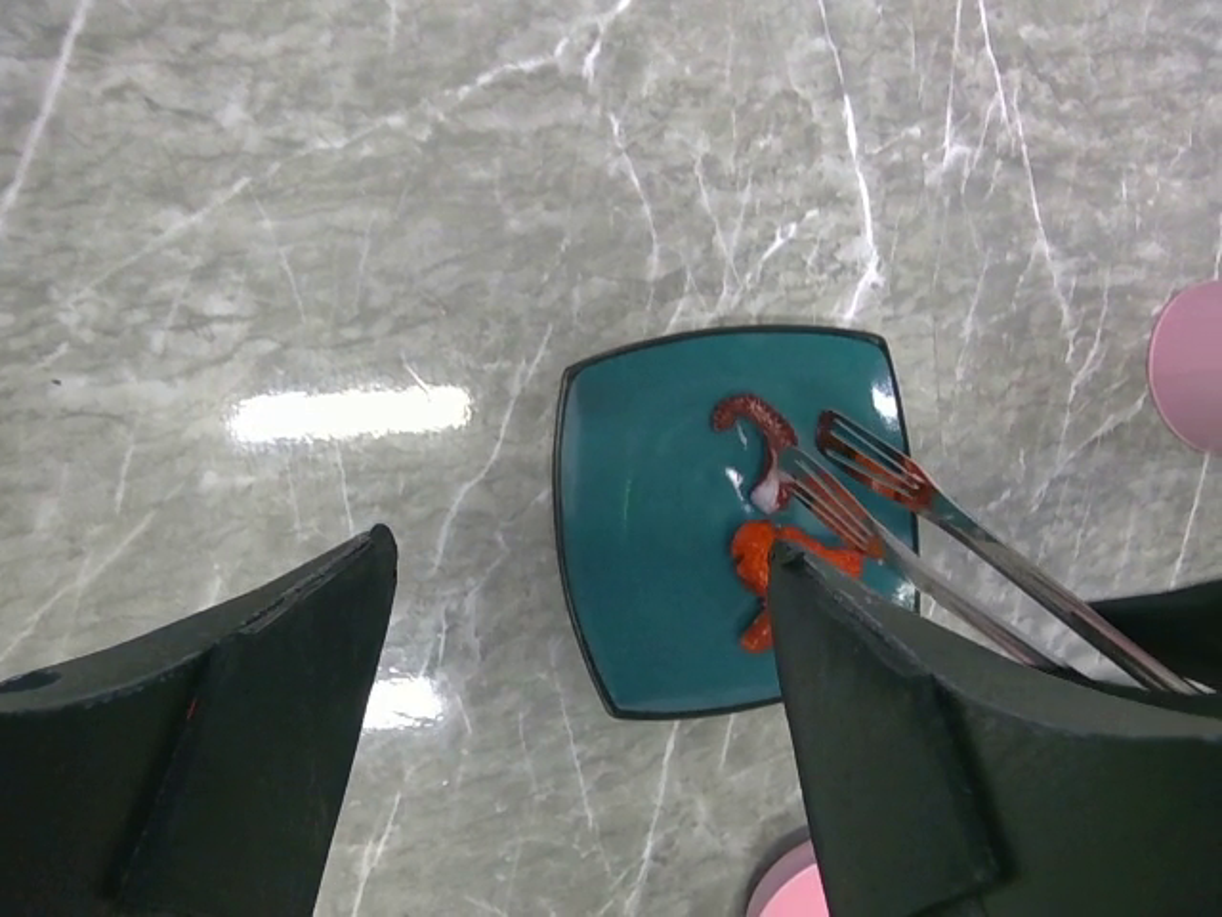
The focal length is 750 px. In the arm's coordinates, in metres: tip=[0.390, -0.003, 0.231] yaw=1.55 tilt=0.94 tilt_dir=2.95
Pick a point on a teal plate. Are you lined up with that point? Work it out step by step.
Teal plate: at (652, 488)
Spot straight below the gripper: (496, 516)
Error right in the picture ≈ 0.073 m
Error up in the picture ≈ 0.015 m
Picture right, in the arm's axes = (cos(yaw), sin(yaw)) = (cos(1.55), sin(1.55)) = (0.021, 1.000)
Picture up, in the arm's axes = (-sin(yaw), cos(yaw)) = (-1.000, 0.021)
Move = error right × picture right + error up × picture up = 0.073 × (0.021, 1.000) + 0.015 × (-1.000, 0.021) = (-0.013, 0.073) m
New position = tip + move = (0.390, -0.003) + (-0.013, 0.073) = (0.377, 0.070) m
Distance to move = √((-0.013)² + 0.073²) = 0.074 m
Lined up (within 0.02 m)? 0.074 ≥ 0.02, so no
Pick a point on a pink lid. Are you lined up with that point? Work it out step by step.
Pink lid: at (1186, 342)
Spot straight below the gripper: (496, 516)
Error right in the picture ≈ 0.387 m
Error up in the picture ≈ 0.101 m
Picture right, in the arm's axes = (cos(yaw), sin(yaw)) = (cos(1.55), sin(1.55)) = (0.021, 1.000)
Picture up, in the arm's axes = (-sin(yaw), cos(yaw)) = (-1.000, 0.021)
Move = error right × picture right + error up × picture up = 0.387 × (0.021, 1.000) + 0.101 × (-1.000, 0.021) = (-0.093, 0.389) m
New position = tip + move = (0.390, -0.003) + (-0.093, 0.389) = (0.297, 0.386) m
Distance to move = √((-0.093)² + 0.389²) = 0.400 m
Lined up (within 0.02 m)? 0.400 ≥ 0.02, so no
